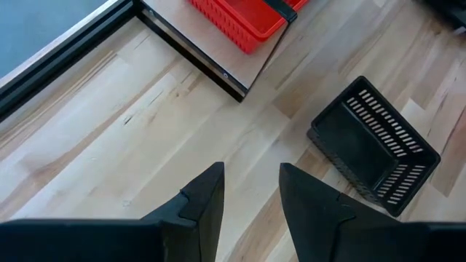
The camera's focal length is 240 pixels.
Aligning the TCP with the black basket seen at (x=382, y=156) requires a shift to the right.
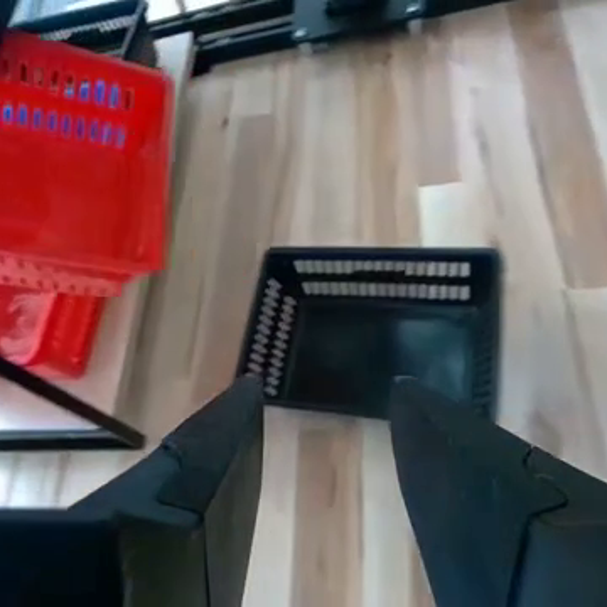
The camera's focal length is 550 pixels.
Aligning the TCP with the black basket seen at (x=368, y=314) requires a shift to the right.
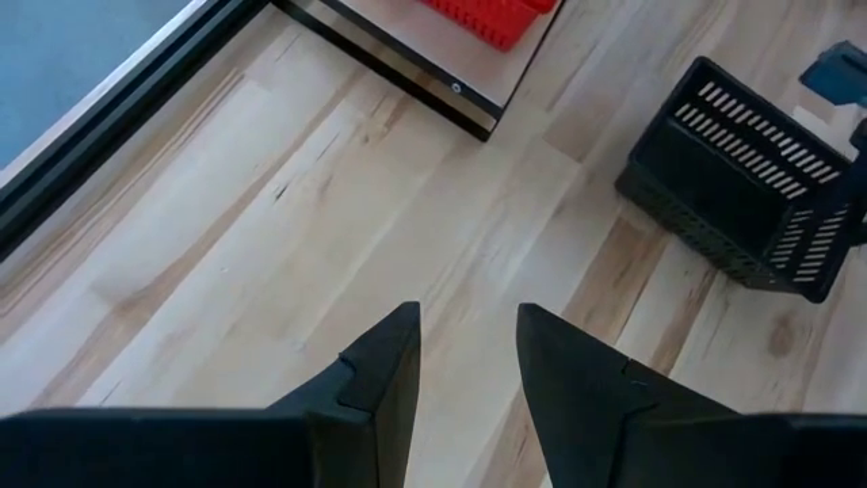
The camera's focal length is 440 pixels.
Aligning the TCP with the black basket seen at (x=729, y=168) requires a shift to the right.
